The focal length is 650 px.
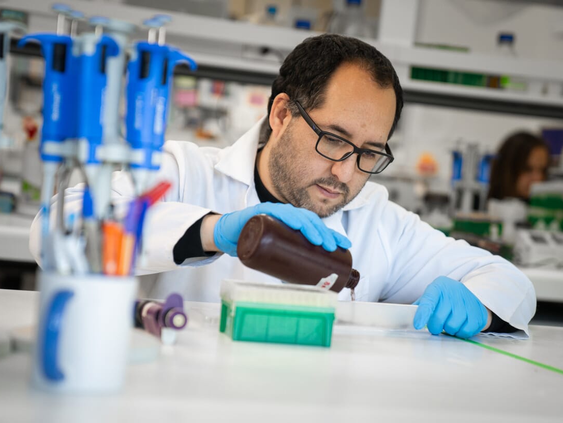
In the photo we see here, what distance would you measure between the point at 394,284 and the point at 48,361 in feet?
4.81

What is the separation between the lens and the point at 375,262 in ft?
6.49

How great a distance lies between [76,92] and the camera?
77 centimetres

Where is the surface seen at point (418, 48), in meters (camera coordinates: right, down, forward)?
(0.63, -0.75, 3.00)

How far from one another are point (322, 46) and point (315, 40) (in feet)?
0.25

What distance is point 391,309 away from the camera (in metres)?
1.33

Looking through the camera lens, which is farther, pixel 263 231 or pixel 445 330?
pixel 445 330

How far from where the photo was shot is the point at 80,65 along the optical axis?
723mm

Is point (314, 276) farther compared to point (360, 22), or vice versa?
point (360, 22)

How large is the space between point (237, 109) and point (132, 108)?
4.92 meters

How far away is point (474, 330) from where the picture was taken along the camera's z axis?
51.3 inches

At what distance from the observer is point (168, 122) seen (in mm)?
5196

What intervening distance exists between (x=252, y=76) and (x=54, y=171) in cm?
230

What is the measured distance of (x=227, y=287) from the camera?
1.05 meters

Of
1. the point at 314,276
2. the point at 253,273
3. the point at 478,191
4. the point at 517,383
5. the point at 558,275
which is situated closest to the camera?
the point at 517,383

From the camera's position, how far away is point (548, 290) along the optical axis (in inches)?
113

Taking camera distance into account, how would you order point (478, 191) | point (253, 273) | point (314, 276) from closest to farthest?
1. point (314, 276)
2. point (253, 273)
3. point (478, 191)

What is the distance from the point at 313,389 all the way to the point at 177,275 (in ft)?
3.77

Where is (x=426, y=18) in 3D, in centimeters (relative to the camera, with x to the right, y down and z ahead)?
(140, -186, 626)

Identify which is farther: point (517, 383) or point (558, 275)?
point (558, 275)

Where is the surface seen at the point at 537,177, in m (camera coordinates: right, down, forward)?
(1.83, -0.24, 4.61)

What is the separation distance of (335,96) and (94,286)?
1.26 meters

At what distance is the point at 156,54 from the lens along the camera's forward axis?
0.74 metres
